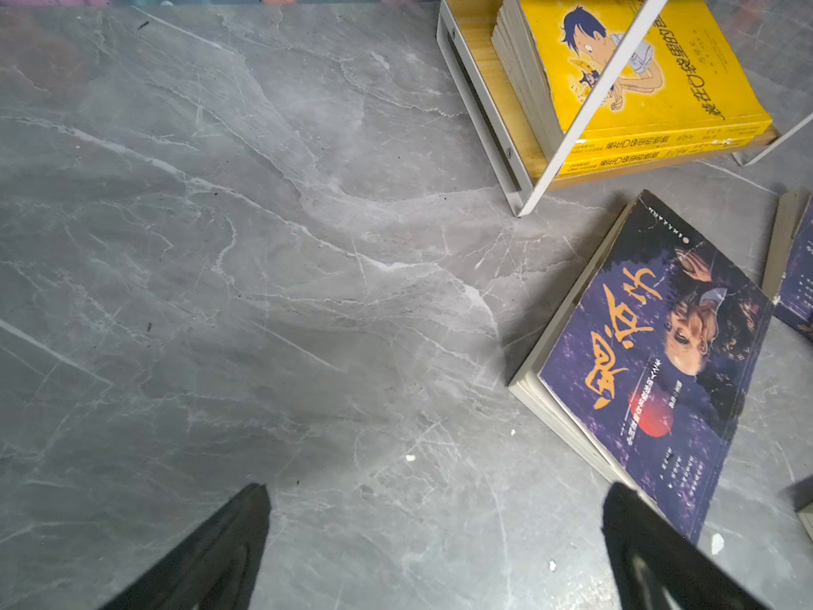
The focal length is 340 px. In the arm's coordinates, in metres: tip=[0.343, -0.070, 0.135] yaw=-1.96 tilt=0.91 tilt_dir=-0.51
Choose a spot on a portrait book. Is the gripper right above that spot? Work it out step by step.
Portrait book: at (657, 359)
Where the gripper would land: (402, 491)
Gap right in the picture ≈ 0.178 m
Gap up in the picture ≈ 0.076 m
Picture right, in the arm's axes = (cos(yaw), sin(yaw)) = (cos(-1.96), sin(-1.96)) = (-0.379, -0.925)
Picture up, in the arm's axes = (-sin(yaw), cos(yaw)) = (0.925, -0.379)
Move = gap right × picture right + gap up × picture up = 0.178 × (-0.379, -0.925) + 0.076 × (0.925, -0.379) = (0.003, -0.193) m
Target = tip + move = (0.343, -0.070) + (0.003, -0.193) = (0.346, -0.263) m
Length of the move = √(0.003² + (-0.193)²) = 0.193 m
Lined up (within 0.02 m)? 0.193 ≥ 0.02, so no
